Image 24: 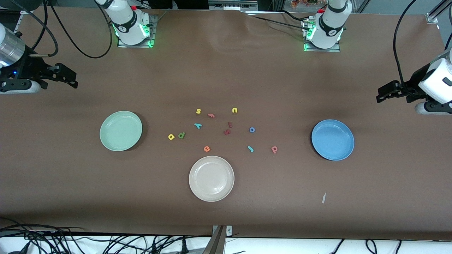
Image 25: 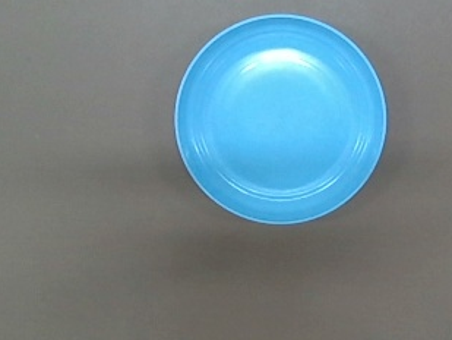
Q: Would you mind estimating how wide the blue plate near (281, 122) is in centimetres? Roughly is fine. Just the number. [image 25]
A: 20
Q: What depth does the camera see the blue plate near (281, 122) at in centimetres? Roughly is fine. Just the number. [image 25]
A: 55
